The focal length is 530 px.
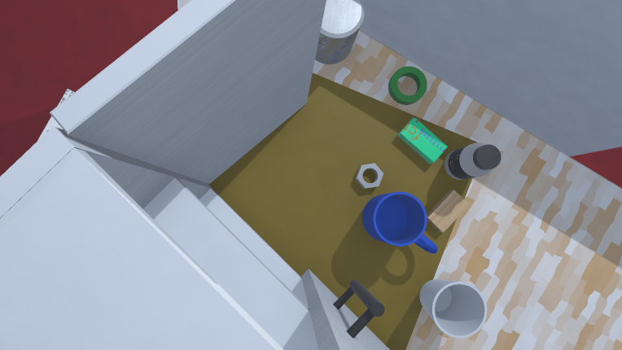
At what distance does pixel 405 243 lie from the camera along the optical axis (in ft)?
2.10

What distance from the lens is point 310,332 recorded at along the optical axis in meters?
0.48

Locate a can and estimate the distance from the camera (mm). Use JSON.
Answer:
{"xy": [339, 24], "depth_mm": 628}

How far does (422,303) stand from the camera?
0.71 m

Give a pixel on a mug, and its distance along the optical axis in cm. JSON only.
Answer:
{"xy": [397, 220], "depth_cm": 73.4}

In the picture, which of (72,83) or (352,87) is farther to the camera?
(72,83)

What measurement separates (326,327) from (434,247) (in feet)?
1.05

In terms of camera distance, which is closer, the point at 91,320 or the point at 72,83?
the point at 91,320

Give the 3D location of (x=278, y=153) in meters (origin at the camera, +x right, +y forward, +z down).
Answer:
(-0.045, 0.736, -0.030)

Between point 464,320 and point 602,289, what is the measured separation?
22.7cm

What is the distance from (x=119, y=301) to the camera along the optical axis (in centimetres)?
24.9

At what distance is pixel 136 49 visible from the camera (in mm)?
257

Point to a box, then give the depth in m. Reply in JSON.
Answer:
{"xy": [422, 141], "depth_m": 0.725}

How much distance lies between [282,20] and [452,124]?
0.46 meters

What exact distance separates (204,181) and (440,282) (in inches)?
12.80

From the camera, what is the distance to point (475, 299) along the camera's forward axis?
2.150ft

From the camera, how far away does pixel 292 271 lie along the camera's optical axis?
0.71 m

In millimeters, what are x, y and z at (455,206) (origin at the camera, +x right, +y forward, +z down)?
(196, 725, 43)

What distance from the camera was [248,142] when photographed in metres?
0.67

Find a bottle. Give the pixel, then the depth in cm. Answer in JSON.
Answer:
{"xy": [472, 161], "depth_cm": 65.5}

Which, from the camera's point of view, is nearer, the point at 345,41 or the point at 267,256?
the point at 345,41
